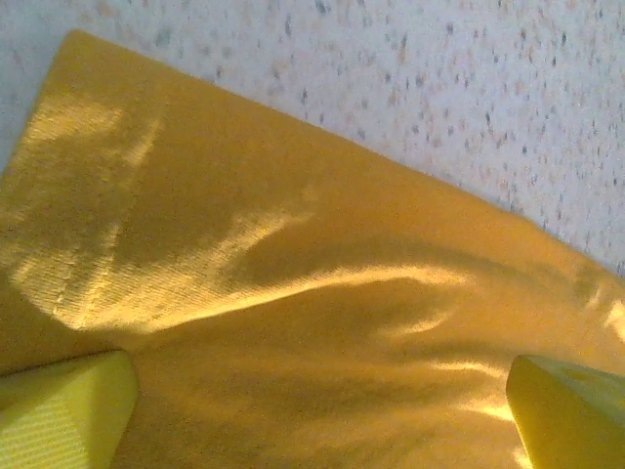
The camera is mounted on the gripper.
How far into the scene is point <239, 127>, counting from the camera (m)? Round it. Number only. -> 0.10
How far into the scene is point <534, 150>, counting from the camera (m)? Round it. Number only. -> 0.16
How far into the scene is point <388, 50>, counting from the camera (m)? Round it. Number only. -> 0.12
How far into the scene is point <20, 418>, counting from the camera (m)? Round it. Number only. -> 0.06
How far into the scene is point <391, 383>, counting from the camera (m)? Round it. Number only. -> 0.13
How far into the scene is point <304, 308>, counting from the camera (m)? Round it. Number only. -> 0.11
